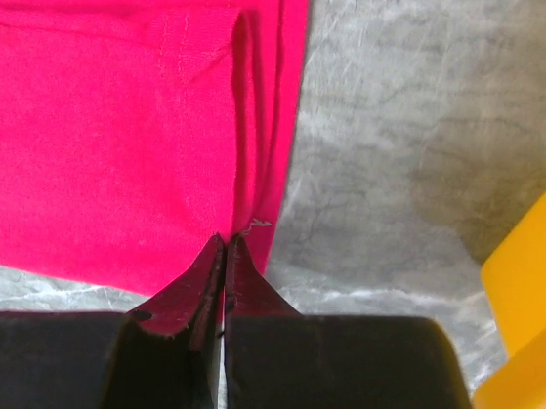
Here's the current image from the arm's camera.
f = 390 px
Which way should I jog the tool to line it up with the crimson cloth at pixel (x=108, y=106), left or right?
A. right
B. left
B
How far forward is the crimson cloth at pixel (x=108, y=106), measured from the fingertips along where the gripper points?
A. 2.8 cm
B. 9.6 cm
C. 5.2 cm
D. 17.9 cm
A
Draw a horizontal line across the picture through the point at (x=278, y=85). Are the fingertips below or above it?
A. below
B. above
A
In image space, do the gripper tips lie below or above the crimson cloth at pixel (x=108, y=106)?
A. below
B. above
A
